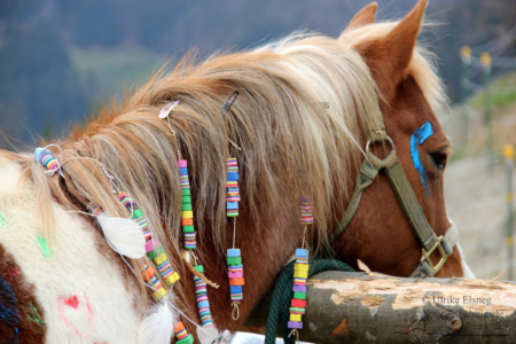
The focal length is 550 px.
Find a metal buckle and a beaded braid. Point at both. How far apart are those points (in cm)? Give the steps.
Metal buckle: at (442, 256), depth ~ 112.0 cm
Beaded braid: at (234, 252), depth ~ 83.2 cm
Offset across the image ~ 41.2 cm
Depth offset = 112.0 - 83.2 = 28.8 cm
Total distance = sqrt(offset across the image**2 + depth offset**2) = sqrt(41.2**2 + 28.8**2) = 50.3 cm
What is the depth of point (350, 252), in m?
1.013
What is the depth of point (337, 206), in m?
0.969
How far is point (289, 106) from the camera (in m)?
0.904
